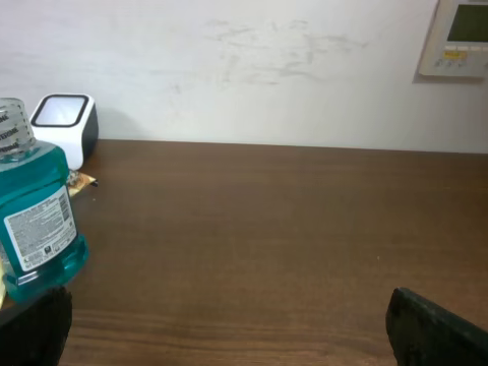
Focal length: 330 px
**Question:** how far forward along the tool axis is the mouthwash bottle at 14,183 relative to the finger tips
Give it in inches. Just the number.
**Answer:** 5.9

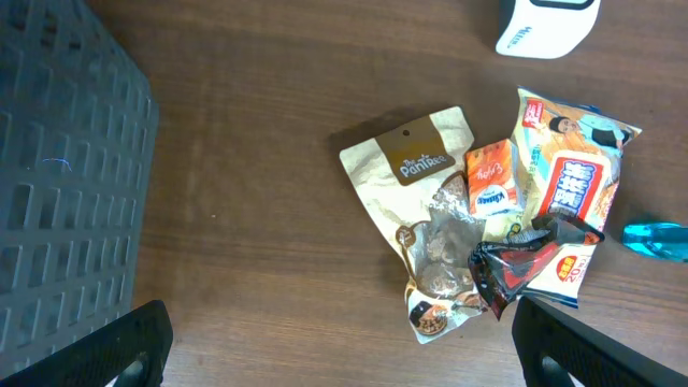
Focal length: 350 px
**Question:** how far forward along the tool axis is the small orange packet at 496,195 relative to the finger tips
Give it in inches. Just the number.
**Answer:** 9.6

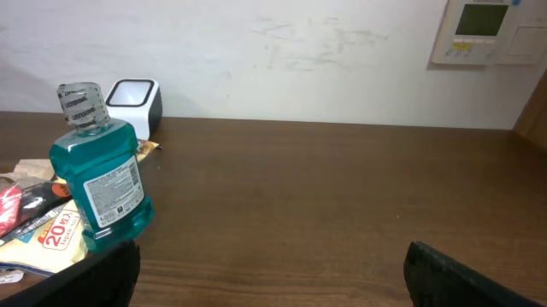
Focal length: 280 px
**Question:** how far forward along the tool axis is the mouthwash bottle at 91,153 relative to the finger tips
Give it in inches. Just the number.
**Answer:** 5.9

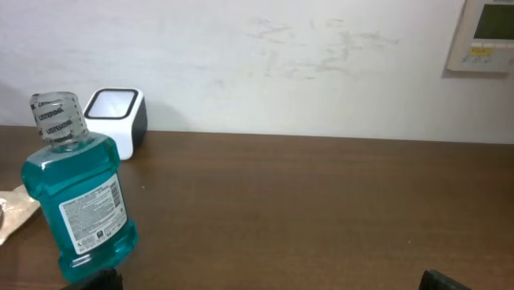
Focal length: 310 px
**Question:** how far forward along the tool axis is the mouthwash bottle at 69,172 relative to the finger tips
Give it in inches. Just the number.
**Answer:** 5.9

